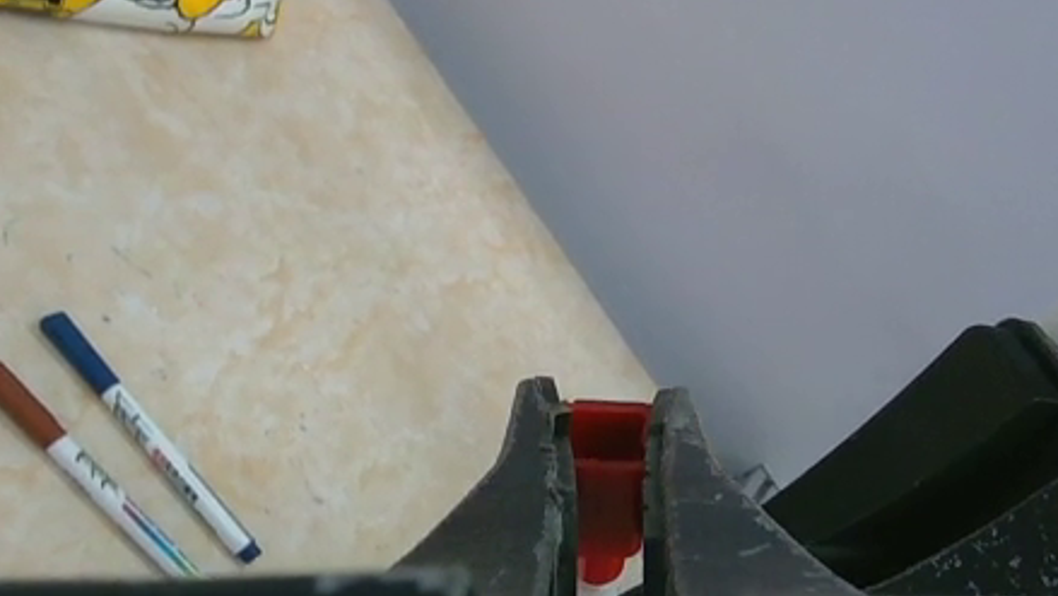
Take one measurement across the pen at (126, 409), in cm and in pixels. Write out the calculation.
Physical size ≈ 13.9 cm
Edge pixels: (48, 316), (252, 558)
Size in pixels = √((252 - 48)² + (558 - 316)²) = 317 px
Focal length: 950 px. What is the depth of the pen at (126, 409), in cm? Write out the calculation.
Depth = focal length × physical size / size in pixels = 950 × 13.9 / 317 = 41.7 cm
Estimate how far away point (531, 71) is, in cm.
81.8
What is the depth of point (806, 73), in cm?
72.3
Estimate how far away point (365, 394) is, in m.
0.54
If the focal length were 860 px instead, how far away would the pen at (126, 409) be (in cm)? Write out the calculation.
Depth = focal length × physical size / size in pixels = 860 × 13.9 / 317 = 37.7 cm
